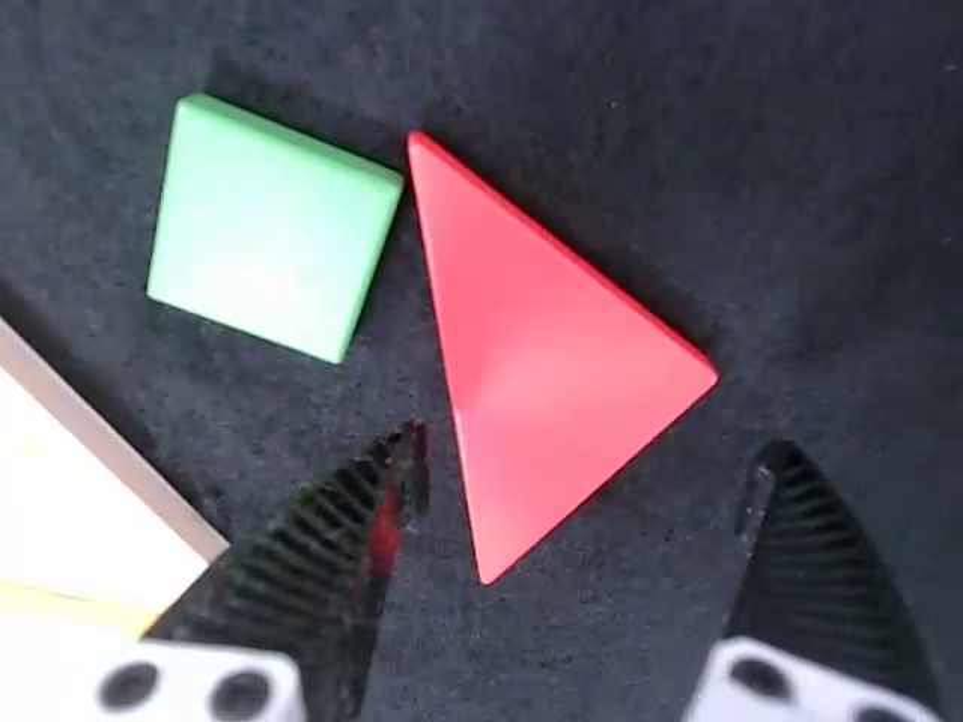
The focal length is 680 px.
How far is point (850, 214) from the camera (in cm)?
11.7
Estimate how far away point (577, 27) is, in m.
0.10
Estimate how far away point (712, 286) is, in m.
0.12
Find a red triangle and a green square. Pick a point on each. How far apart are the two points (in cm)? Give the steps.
Red triangle: at (542, 376), depth ≈ 13.1 cm
Green square: at (270, 226), depth ≈ 11.4 cm
Difference across the image ≈ 5.4 cm
Depth difference = 13.1 − 11.4 = 1.7 cm
Total distance = √(difference across the image² + depth difference²) = √(5.4² + 1.7²) = 5.7 cm
